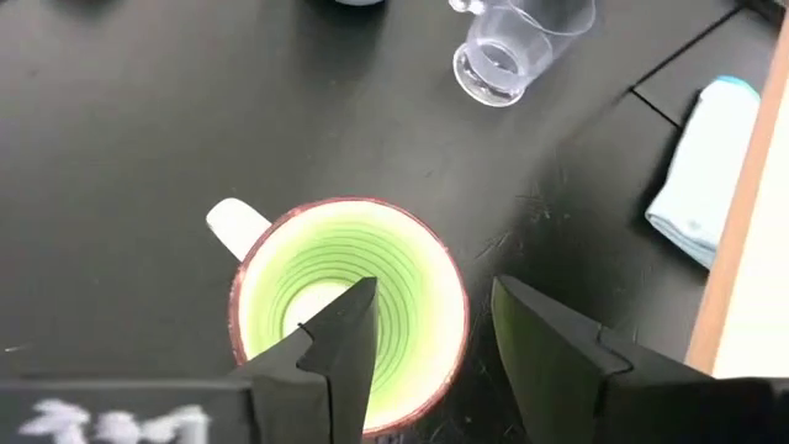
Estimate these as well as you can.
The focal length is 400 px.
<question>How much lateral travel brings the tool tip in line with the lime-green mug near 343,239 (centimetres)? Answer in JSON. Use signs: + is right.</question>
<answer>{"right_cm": -3.3}</answer>
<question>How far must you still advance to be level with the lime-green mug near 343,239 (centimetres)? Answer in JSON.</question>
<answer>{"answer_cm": 5.8}</answer>
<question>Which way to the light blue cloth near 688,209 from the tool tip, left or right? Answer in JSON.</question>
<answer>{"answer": "right"}</answer>
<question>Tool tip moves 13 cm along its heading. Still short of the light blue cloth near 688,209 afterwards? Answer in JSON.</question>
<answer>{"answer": true}</answer>
